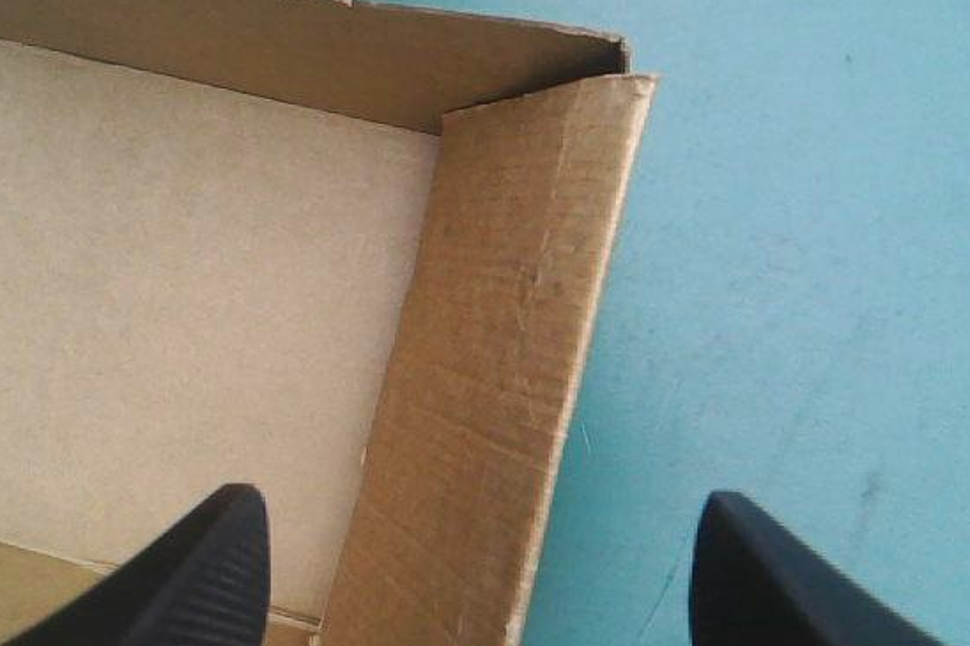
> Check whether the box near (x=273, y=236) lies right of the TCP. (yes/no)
No
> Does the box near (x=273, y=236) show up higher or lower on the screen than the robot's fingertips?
Higher
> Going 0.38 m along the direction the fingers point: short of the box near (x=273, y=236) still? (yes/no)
No
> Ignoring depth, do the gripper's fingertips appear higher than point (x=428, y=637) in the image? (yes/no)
Yes
